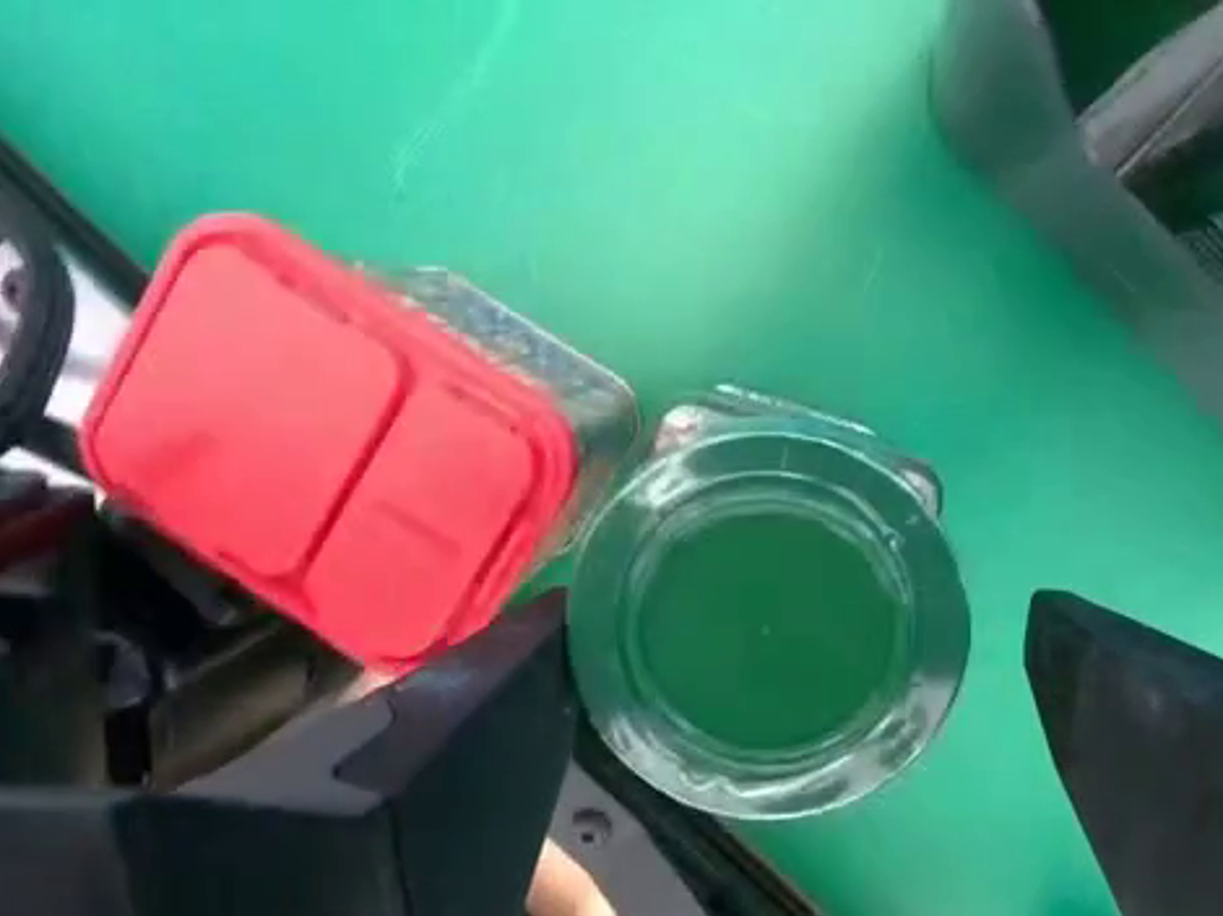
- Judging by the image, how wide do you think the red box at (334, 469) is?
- ~6.7 centimeters
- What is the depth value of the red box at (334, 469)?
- ~11.9 centimeters
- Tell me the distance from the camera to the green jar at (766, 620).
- ~9.9 centimeters
